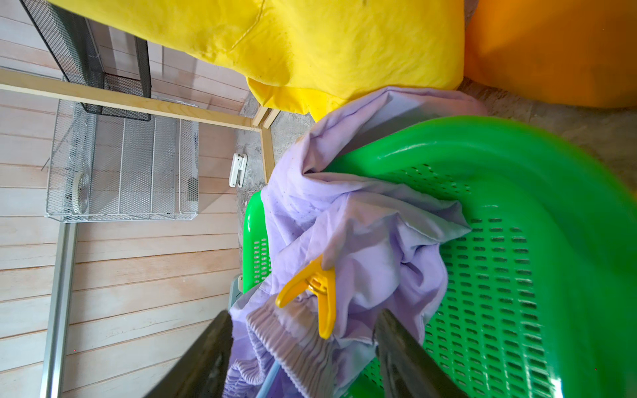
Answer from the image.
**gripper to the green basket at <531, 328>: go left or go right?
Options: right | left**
right

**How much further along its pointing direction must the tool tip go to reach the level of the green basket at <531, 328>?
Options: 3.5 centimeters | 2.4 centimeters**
3.5 centimeters

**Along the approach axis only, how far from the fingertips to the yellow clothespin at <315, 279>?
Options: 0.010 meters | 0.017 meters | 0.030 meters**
0.030 meters

